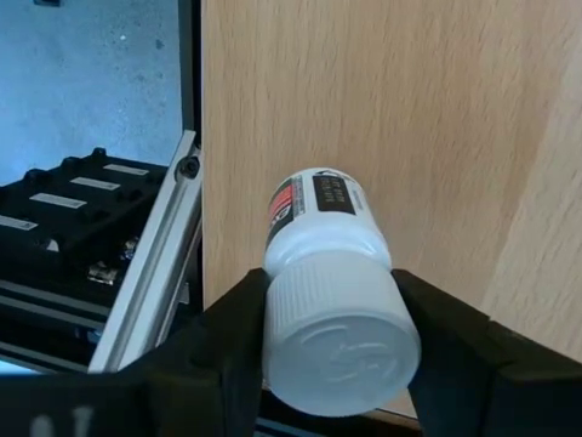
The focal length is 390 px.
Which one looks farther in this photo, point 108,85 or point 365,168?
point 108,85

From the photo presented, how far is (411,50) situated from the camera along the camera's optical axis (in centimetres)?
11.1

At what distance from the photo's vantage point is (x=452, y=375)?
2.76 inches

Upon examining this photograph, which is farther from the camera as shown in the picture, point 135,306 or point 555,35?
point 135,306

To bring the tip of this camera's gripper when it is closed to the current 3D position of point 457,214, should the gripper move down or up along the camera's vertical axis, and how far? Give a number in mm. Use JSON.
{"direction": "up", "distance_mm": 20}

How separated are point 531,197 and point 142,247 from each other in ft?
0.485

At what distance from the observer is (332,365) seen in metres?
0.074

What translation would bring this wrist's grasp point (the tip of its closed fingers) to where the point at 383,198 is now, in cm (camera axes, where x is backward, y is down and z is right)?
(-2.2, -2.5, 1.8)

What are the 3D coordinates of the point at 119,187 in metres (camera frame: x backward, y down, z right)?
(-0.325, -0.026, -0.142)

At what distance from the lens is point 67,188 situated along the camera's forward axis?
0.314 meters

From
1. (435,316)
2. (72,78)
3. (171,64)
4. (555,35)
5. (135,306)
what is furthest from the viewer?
(72,78)

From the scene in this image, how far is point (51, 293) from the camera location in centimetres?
23.9

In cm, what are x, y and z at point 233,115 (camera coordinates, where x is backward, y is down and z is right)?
(-13.4, -3.5, -2.0)

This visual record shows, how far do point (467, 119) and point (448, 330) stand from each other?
0.070 m

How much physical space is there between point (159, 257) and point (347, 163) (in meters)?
0.092

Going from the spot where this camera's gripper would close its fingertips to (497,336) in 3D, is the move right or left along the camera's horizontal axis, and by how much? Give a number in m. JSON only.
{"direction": "right", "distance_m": 0.021}

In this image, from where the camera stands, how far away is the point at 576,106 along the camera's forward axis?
0.344 ft

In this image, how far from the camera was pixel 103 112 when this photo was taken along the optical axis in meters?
1.106

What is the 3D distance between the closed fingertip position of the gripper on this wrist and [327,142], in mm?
48

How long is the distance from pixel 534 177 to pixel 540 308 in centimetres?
4.8

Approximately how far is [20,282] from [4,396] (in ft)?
0.841

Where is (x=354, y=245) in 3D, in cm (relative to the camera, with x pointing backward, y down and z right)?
(-8.6, 0.6, 1.4)

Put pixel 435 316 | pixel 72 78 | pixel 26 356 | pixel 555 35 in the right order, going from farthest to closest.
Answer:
pixel 72 78 → pixel 26 356 → pixel 555 35 → pixel 435 316

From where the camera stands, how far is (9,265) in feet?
0.841

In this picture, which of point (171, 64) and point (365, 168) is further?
point (171, 64)

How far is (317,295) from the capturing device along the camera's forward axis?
73 millimetres

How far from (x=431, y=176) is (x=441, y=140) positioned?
0.039 ft
